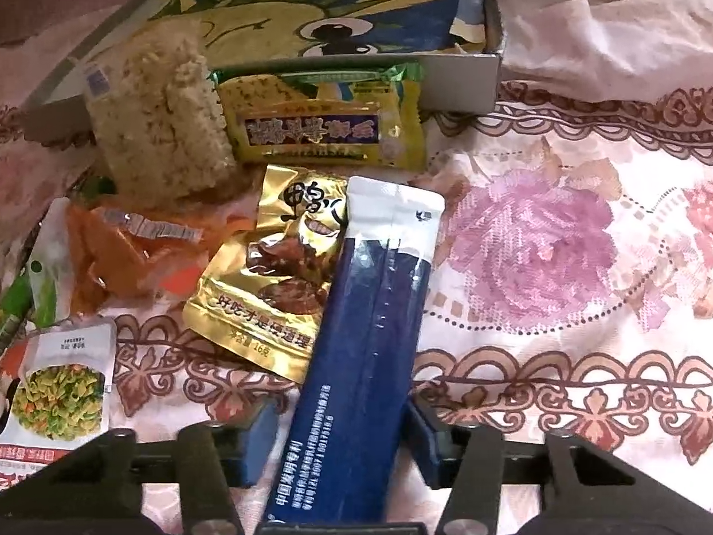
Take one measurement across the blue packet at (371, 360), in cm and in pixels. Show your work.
Physical size ≈ 3.4 cm
Edges: (313, 348), (412, 370)
Apparent size = sqrt((412 - 313)^2 + (370 - 348)^2) = 101 px
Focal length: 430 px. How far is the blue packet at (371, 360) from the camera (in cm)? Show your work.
Depth = focal length * physical size / apparent size = 430 * 3.4 / 101 = 14.5 cm
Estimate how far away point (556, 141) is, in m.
0.20
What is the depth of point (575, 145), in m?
0.20
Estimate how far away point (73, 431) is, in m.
0.17
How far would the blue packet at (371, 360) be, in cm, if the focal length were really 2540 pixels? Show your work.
Depth = focal length * physical size / apparent size = 2540 * 3.4 / 101 = 85.5 cm
